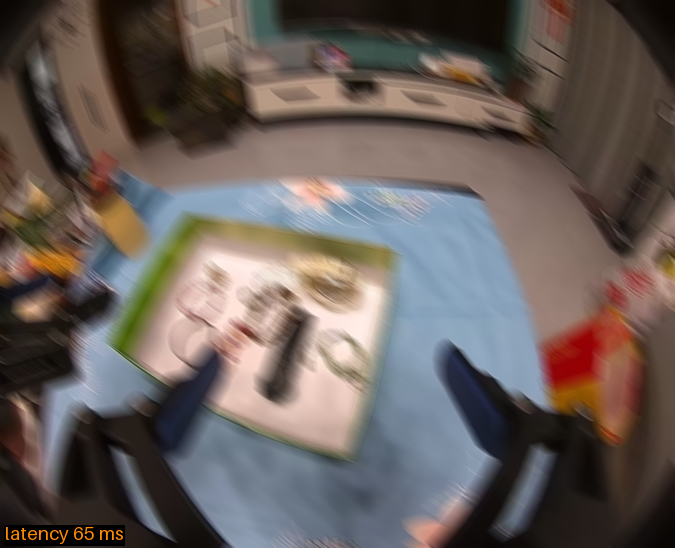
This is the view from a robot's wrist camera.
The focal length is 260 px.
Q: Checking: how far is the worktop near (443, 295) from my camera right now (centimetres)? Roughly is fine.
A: About 31 centimetres.
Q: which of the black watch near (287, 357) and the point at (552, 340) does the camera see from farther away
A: The point at (552, 340).
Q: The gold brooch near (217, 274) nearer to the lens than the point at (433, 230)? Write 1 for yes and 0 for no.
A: 1
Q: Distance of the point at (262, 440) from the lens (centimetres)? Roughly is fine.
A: About 22 centimetres.
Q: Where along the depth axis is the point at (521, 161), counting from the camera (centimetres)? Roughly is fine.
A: About 138 centimetres.
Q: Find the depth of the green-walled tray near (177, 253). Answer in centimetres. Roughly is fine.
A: About 30 centimetres.
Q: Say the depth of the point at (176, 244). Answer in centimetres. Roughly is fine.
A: About 30 centimetres.
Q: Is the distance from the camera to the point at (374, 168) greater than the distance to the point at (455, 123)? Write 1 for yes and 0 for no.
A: 0
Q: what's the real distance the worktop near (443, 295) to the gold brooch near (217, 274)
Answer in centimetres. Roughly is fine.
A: About 30 centimetres.
